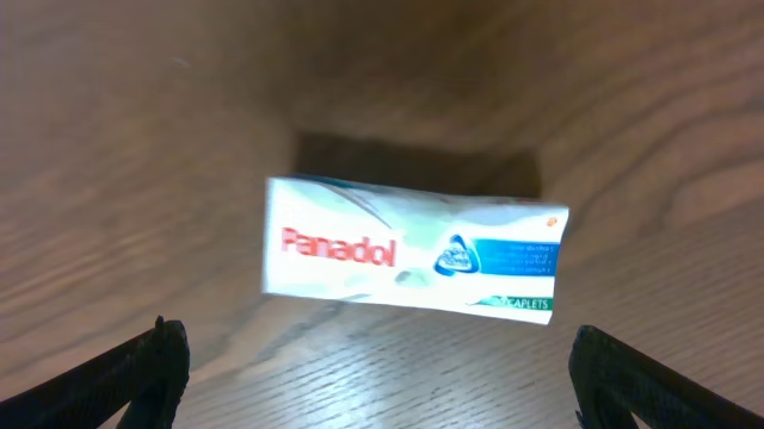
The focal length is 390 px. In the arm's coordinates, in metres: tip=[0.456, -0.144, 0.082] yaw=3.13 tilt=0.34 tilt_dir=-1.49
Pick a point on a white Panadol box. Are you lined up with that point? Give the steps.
White Panadol box: at (377, 244)
Where the gripper would land: (384, 284)
Gap right in the image ≈ -0.003 m
Gap up in the image ≈ 0.017 m
Image right, in the arm's axes = (cos(yaw), sin(yaw)) = (cos(3.13), sin(3.13)) = (-1.000, 0.012)
Image up, in the arm's axes = (-sin(yaw), cos(yaw)) = (-0.012, -1.000)
Move = gap right * image right + gap up * image up = -0.003 * (-1.000, 0.012) + 0.017 * (-0.012, -1.000) = (0.003, -0.017) m
New position = tip + move = (0.456, -0.144) + (0.003, -0.017) = (0.459, -0.161) m
Distance to move = sqrt(0.003^2 + (-0.017)^2) = 0.017 m
Lined up (within 0.02 m)? 0.017 < 0.02, so yes
